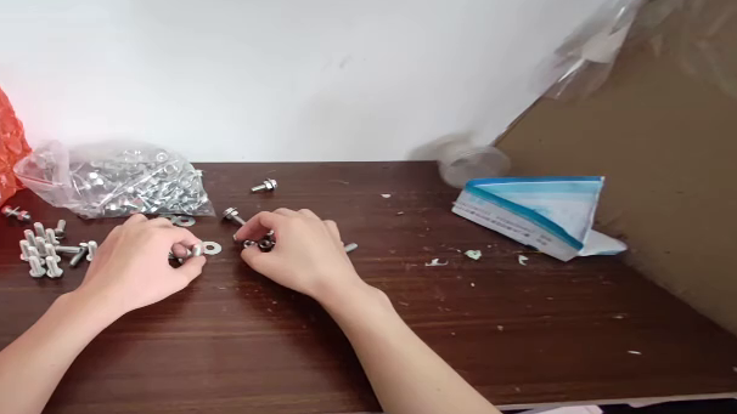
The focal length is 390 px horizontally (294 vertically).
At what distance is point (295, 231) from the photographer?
1.071 ft

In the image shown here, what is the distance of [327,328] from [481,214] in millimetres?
281

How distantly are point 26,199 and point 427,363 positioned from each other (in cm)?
38.9

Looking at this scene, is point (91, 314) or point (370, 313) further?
point (370, 313)

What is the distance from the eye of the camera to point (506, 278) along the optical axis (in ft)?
1.544

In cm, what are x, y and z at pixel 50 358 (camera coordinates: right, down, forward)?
(-16.2, 11.4, 16.4)

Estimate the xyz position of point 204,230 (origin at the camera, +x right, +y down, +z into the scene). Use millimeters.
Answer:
(-147, 27, 378)

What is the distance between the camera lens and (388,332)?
0.929 ft

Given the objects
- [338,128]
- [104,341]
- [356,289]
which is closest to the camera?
[104,341]

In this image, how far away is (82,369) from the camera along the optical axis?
0.662ft

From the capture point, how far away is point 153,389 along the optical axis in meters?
0.214

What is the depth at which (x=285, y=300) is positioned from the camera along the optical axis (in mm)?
332

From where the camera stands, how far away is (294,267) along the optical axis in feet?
1.005

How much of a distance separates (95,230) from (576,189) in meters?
0.461

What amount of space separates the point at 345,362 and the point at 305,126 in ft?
1.192

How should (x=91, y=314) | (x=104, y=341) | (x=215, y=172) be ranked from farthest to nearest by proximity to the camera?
(x=215, y=172), (x=104, y=341), (x=91, y=314)

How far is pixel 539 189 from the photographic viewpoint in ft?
1.719

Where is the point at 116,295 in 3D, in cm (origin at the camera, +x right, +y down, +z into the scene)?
(-14.7, 7.4, 21.3)

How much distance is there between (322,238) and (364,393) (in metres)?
0.147

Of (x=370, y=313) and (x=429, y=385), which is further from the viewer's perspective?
(x=370, y=313)

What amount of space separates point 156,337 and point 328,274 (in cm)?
14.0

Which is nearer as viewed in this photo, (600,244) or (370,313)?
(370,313)

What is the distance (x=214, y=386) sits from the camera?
0.236 metres
